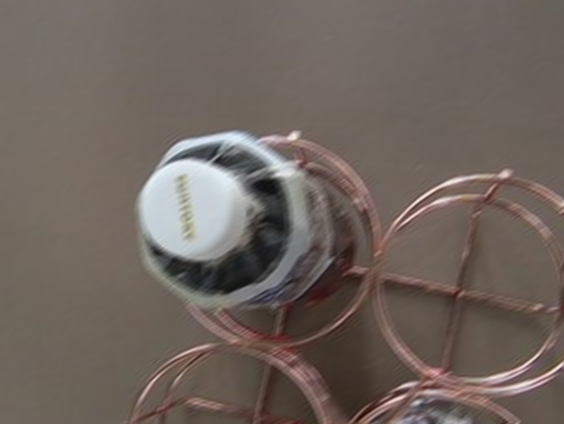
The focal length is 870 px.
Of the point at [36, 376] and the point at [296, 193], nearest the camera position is the point at [296, 193].
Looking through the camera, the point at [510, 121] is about forty-seven centimetres away.
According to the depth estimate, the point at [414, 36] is forty-eight centimetres from the camera.
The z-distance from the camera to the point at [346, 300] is forty-seven centimetres.
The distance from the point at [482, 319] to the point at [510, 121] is ten centimetres.
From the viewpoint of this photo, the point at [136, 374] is forty-seven centimetres away.
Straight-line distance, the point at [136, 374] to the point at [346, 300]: twelve centimetres.
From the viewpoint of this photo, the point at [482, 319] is forty-six centimetres away.
